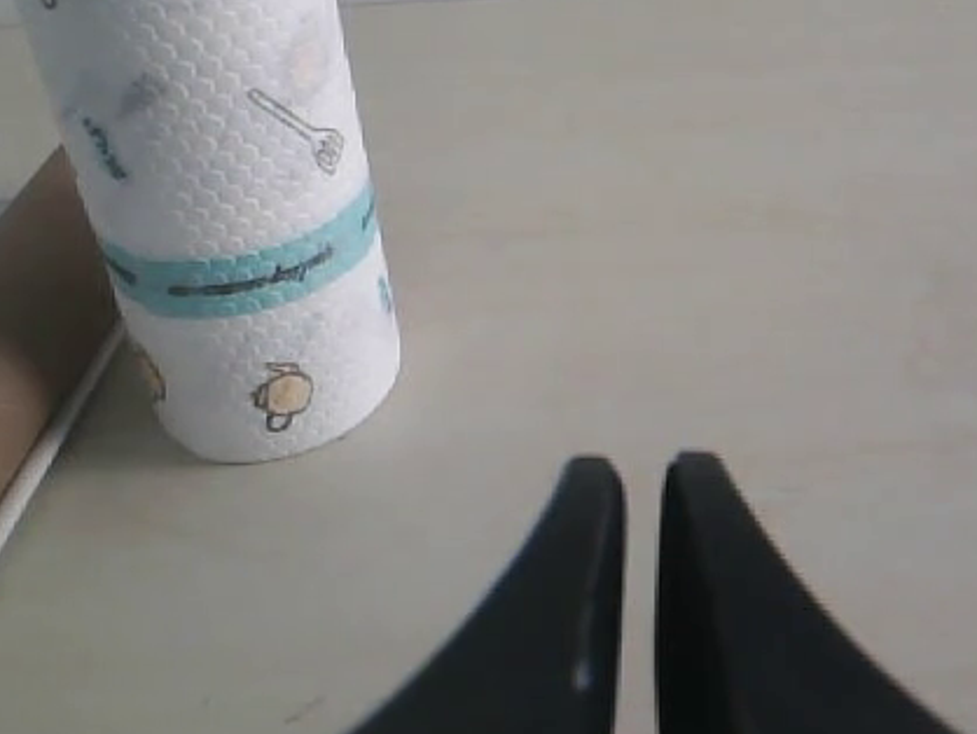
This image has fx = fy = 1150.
To center on the cardboard tube, the arm must translate left.
